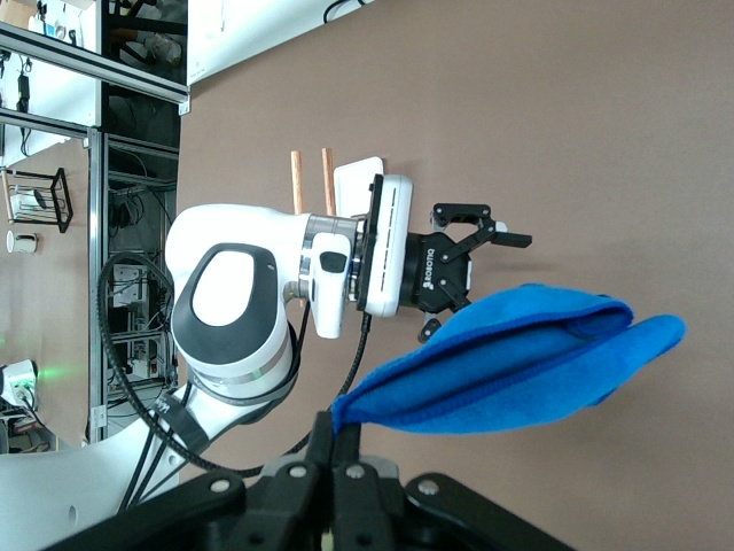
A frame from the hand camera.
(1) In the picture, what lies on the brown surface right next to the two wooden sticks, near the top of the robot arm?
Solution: A white object with rounded corners is next to the wooden sticks.
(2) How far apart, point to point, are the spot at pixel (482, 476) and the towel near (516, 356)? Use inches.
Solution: Roughly 21.0 inches.
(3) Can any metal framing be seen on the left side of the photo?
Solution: Yes, there are metal frame bars on the left side.
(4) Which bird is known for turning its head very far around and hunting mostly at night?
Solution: The owl is known for turning its head far around and hunting at night.
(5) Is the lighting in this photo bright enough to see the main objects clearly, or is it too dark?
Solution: Bright enough
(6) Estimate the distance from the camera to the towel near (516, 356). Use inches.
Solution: Roughly 7.4 inches.
